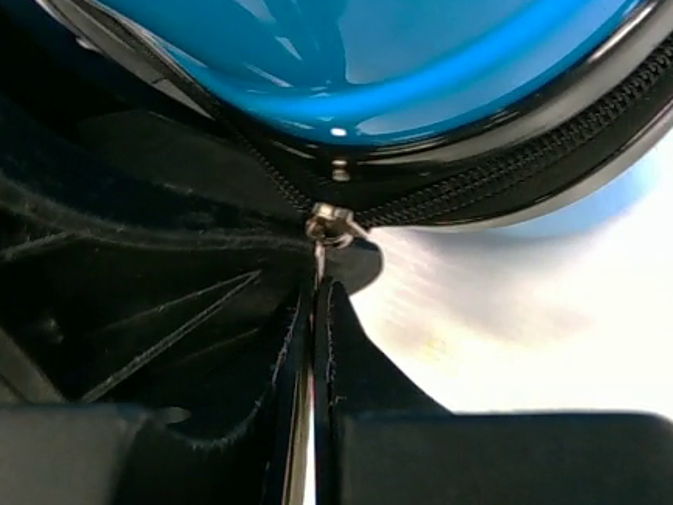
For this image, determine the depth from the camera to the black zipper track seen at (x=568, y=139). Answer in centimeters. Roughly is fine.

13 cm

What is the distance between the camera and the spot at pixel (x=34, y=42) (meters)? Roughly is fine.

0.11 m

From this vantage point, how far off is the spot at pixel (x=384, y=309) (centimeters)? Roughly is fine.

26 cm

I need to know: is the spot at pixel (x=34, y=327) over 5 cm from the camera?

yes

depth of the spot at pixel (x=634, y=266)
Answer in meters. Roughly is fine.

0.21 m

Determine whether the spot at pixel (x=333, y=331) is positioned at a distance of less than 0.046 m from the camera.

no

